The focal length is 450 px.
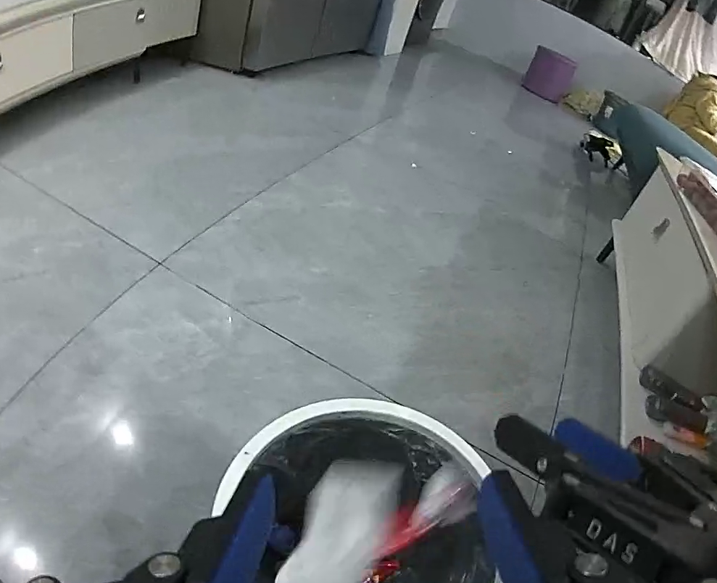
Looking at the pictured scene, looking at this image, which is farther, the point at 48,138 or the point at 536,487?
the point at 48,138

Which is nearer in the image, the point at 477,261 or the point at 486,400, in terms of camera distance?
the point at 486,400

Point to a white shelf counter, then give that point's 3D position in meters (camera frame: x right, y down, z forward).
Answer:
(697, 307), at (0.562, 0.003, 0.587)

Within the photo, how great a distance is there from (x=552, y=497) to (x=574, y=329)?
0.94 meters

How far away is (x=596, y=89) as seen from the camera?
9.443 ft

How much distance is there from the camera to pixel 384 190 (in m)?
1.17

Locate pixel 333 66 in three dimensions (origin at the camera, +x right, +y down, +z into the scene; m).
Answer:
(-0.125, -1.088, 1.944)

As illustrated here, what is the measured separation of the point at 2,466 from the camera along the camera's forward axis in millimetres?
456

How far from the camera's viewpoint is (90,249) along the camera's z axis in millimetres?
788

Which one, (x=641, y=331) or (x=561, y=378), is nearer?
(x=641, y=331)

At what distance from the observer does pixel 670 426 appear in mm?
609

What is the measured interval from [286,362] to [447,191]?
77.9 cm

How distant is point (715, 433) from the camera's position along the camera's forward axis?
0.60 metres

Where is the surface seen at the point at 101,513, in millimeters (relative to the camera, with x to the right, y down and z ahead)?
(-347, 277, 463)

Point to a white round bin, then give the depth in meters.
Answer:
[268, 445], 0.334 meters

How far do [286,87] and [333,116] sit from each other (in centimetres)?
29.8

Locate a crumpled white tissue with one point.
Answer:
(341, 540)

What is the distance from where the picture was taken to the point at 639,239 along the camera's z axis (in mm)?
934

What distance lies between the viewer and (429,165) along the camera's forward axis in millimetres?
1364

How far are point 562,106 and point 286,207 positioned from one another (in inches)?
107.87
